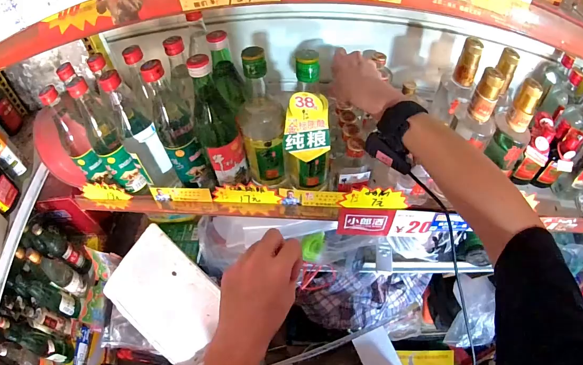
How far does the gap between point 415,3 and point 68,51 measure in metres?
0.913

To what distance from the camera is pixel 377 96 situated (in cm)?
39.3

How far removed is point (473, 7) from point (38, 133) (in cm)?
91.5

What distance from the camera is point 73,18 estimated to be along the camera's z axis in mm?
255

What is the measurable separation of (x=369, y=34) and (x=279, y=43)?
189 millimetres

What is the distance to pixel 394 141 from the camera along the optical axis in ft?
1.328

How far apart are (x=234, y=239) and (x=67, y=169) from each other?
1.635 feet

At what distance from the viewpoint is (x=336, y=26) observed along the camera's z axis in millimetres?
612

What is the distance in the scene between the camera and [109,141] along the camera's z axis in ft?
1.571

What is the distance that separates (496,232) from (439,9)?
22.6cm

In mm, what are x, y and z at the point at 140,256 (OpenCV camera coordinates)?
(-373, 176, 727)

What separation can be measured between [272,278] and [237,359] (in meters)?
0.093

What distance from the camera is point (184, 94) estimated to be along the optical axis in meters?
0.466

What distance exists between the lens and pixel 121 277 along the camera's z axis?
72.9cm

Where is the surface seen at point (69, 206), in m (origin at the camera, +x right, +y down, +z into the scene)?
(-0.714, 0.060, 0.876)

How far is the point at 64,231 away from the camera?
0.964 m

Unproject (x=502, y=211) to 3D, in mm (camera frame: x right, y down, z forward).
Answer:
(214, 22, 278)

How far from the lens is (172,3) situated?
259mm
